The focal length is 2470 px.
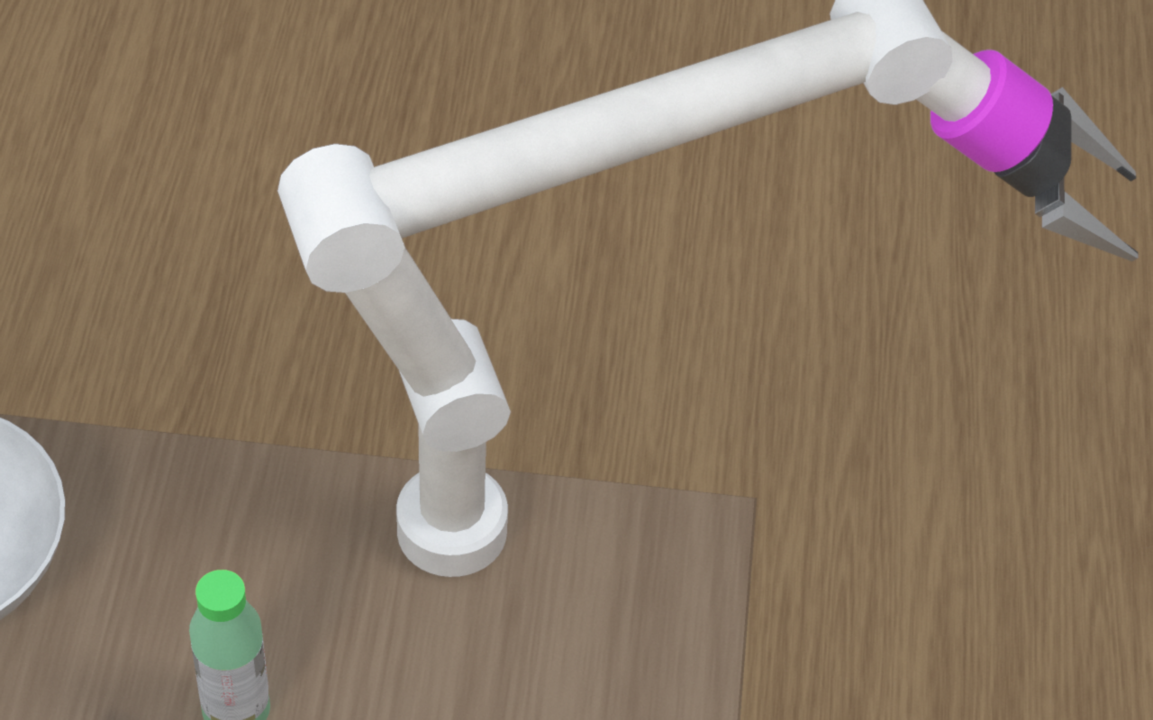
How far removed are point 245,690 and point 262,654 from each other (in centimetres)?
2.7

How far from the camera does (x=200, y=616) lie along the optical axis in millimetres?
1537

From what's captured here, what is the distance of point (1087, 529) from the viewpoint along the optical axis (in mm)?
2724

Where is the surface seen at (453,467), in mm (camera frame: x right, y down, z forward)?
(-81, 71, 1629)

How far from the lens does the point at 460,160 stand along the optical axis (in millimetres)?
1444

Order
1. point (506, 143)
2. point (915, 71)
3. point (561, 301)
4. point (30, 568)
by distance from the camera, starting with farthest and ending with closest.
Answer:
point (561, 301) → point (30, 568) → point (915, 71) → point (506, 143)

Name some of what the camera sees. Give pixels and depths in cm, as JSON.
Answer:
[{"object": "bottle", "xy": [228, 651], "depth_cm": 154.3}]

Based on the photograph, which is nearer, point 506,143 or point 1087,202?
point 506,143

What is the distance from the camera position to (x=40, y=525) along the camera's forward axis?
168.7cm

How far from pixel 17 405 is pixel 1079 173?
4.305 ft

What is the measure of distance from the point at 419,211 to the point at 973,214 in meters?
1.676

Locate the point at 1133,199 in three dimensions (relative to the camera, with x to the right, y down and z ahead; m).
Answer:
(0.684, -0.197, 3.031)

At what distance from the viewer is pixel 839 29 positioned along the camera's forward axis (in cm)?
155.5

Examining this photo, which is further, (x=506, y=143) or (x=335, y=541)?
(x=335, y=541)

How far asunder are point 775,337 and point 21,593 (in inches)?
55.41

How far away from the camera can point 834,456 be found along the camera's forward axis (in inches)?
109.11

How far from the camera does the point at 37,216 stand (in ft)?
9.654

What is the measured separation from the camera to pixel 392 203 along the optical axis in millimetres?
1424
